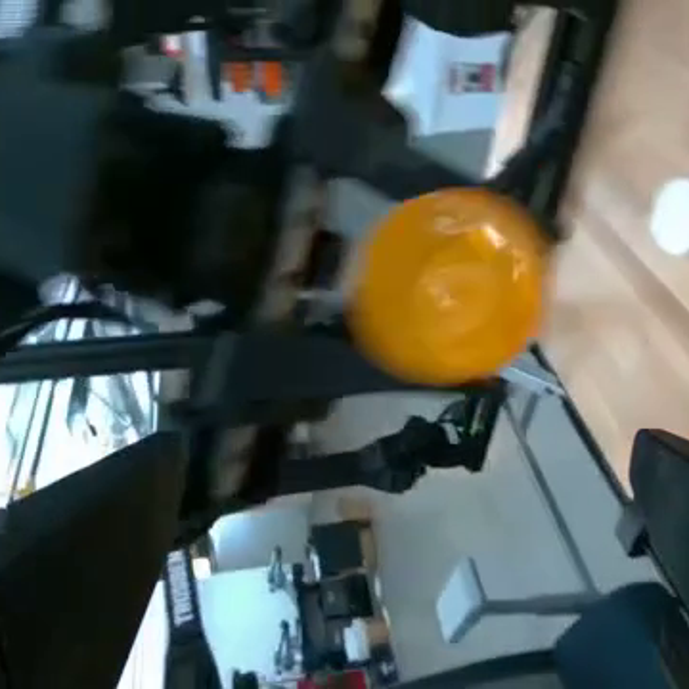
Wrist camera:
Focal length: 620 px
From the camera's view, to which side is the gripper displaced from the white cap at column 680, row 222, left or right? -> left
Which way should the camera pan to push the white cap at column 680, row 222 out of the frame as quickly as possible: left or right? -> left
